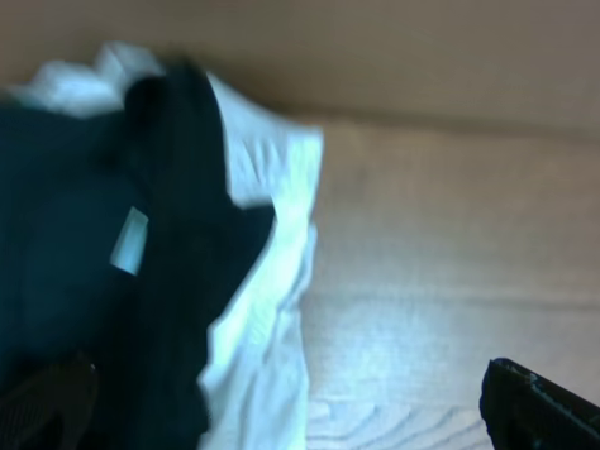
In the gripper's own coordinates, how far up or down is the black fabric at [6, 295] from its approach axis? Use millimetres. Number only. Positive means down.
+70
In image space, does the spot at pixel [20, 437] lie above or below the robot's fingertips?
below
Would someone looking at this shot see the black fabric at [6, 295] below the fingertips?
no
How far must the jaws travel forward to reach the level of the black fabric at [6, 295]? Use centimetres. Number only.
12.9
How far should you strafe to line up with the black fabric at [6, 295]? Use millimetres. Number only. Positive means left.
+167
